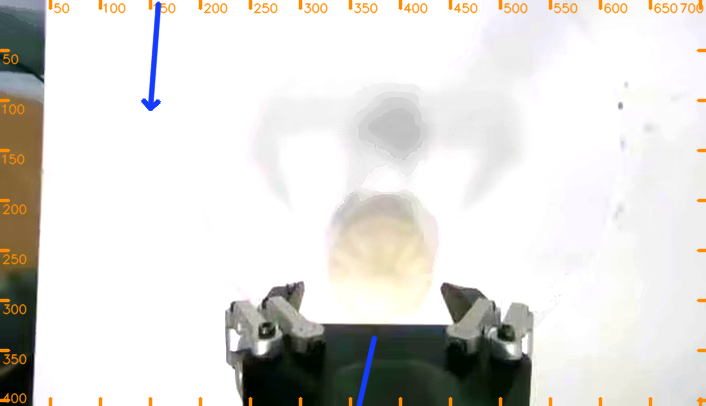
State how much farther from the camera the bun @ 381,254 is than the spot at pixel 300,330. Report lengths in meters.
Around 0.133 m deeper.
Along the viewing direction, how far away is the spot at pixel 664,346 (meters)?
The depth is 0.319 m.
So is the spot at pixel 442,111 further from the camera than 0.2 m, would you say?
Yes.
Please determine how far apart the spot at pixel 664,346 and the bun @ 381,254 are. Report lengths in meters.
It's about 0.273 m.
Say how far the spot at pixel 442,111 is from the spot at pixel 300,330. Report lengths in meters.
It's about 0.204 m.
